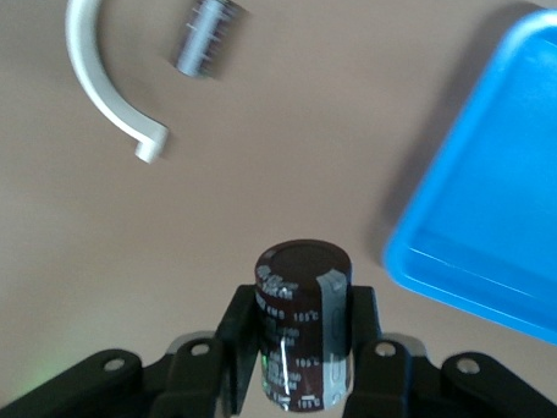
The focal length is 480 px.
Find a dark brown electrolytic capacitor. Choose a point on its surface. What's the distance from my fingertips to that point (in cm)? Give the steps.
Where the fingertips would meet: at (304, 329), depth ≈ 16.4 cm
Dark brown electrolytic capacitor: at (301, 317), depth ≈ 13.6 cm
Forward = object depth - fingertip depth = 13.6 - 16.4 = -2.8 cm
Right of the fingertips ≈ 0.1 cm
Down from the fingertips ≈ -1.4 cm
Total distance = √(forward² + right² + down²) = √((-2.8)² + 0.1² + (-1.4)²) = 3.1 cm
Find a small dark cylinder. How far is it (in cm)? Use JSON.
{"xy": [205, 33], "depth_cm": 34.6}
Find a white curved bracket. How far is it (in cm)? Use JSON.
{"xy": [92, 36], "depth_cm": 37.3}
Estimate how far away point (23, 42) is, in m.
0.380
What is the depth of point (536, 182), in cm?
41.4
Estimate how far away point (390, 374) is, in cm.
10.8
